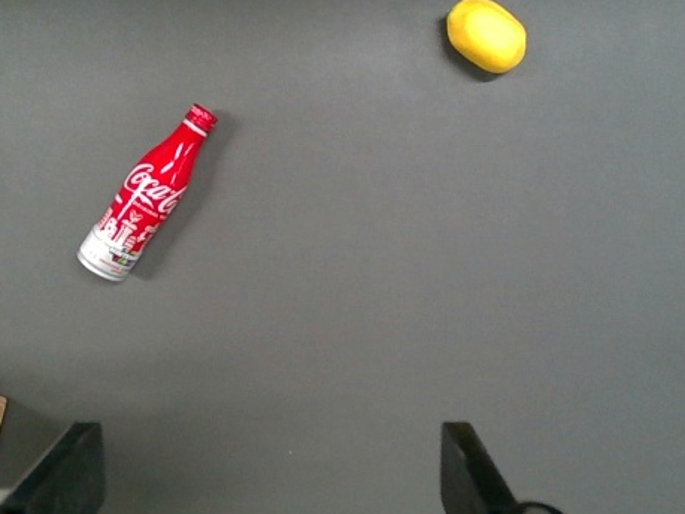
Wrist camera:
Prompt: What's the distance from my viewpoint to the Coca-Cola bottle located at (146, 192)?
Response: 0.536 meters.

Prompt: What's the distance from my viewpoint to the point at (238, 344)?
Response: 0.612 meters.

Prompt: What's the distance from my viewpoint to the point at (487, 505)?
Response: 0.108 meters.

